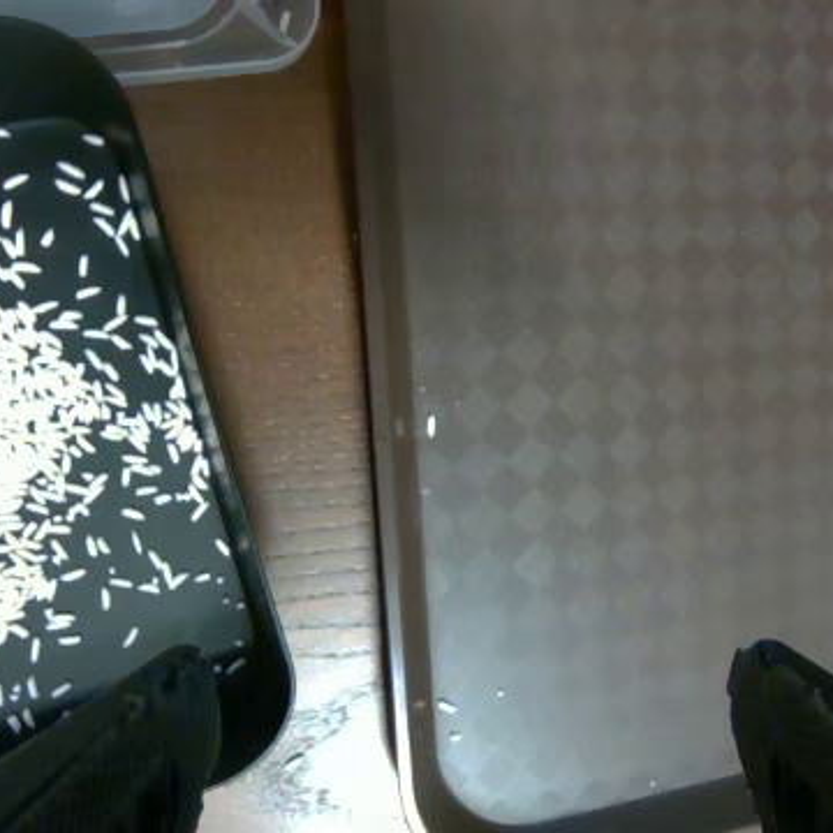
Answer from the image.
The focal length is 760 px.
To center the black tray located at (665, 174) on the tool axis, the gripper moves 7 centimeters to the right and 3 centimeters up.
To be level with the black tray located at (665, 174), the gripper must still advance 19 centimeters.
